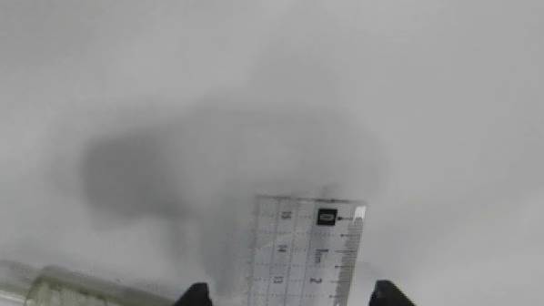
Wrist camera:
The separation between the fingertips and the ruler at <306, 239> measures 16 millimetres.
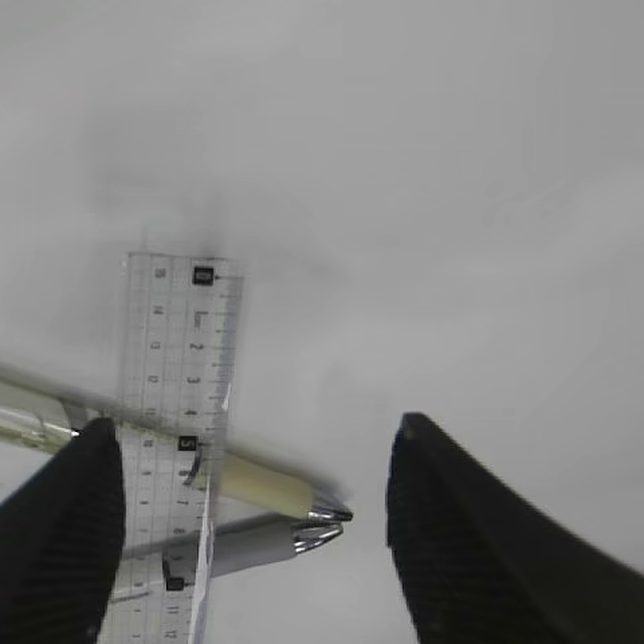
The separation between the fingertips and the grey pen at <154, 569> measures 101 millimetres.
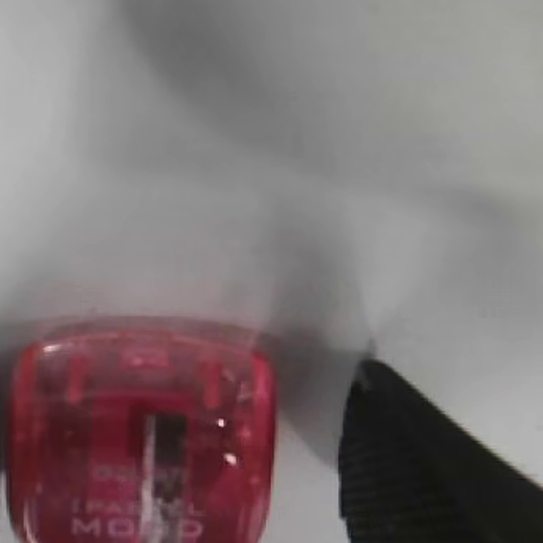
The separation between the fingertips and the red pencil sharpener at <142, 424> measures 19 millimetres.
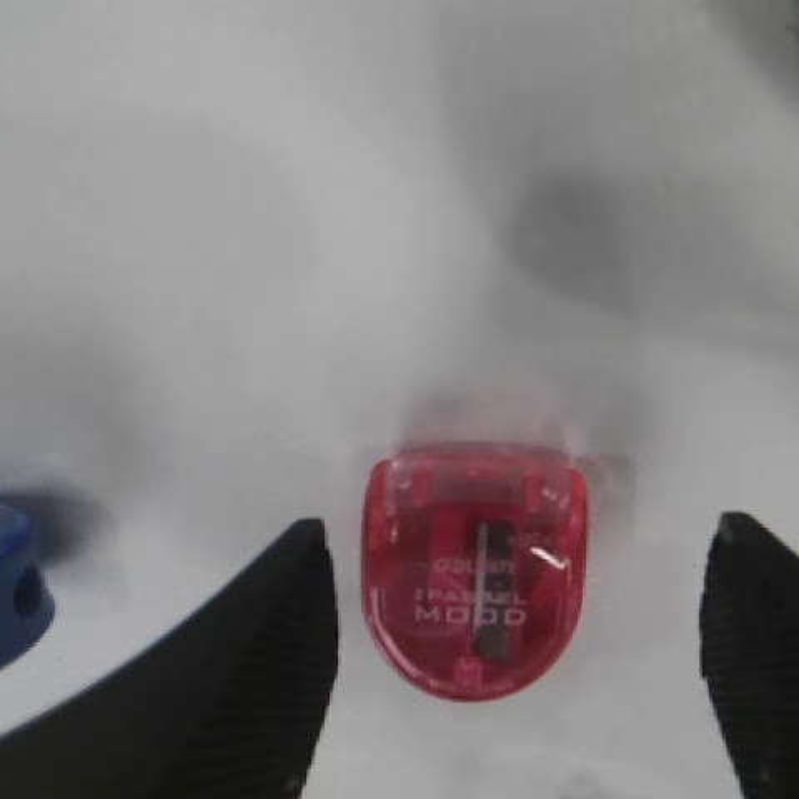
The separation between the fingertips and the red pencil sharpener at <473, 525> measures 10 millimetres.
